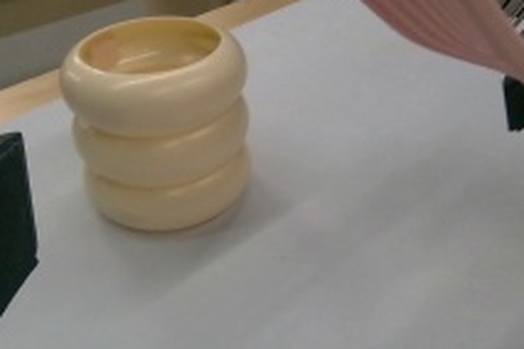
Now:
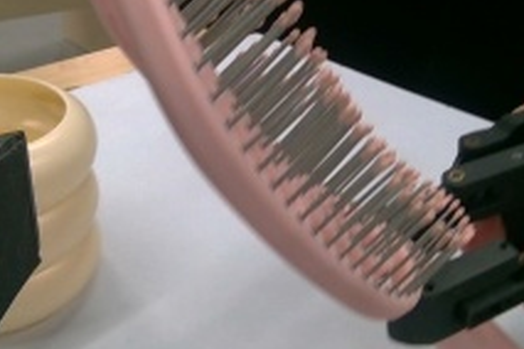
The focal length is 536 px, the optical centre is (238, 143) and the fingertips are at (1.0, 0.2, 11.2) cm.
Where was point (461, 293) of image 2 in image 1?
out of view
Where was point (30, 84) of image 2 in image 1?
[187, 24]
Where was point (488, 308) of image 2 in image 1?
out of view
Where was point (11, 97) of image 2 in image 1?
[167, 37]
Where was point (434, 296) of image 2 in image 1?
out of view
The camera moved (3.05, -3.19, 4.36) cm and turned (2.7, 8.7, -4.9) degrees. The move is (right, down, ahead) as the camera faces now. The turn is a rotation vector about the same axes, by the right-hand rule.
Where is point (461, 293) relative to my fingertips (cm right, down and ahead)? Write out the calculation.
Same point in image 1: out of view, so can't triangulate
Estimated depth ≈ 14.9 cm
Right of the camera = (x - centre x) * depth / focal length = (461 - 238) * 14.9 / 536 = 6.2 cm
Down from the camera = (y - centre y) * depth / focal length = (293 - 143) * 14.9 / 536 = 4.2 cm
Offset = (right, down, depth) - fingertips = (6.2, 4.2, 14.9) - (1.0, 0.2, 11.2) = (5.2, 4.0, 3.7) cm
Between the fingers? no
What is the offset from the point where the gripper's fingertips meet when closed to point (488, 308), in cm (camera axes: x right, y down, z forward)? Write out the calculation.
Same point in image 1: out of view, so can't triangulate
Estimated depth ≈ 15.2 cm
Right of the camera = (x - centre x) * depth / focal length = (488 - 238) * 15.2 / 536 = 7.1 cm
Down from the camera = (y - centre y) * depth / focal length = (308 - 143) * 15.2 / 536 = 4.7 cm
Offset = (right, down, depth) - fingertips = (7.1, 4.7, 15.2) - (1.0, 0.2, 11.2) = (6.1, 4.5, 4.0) cm
Between the fingers? no
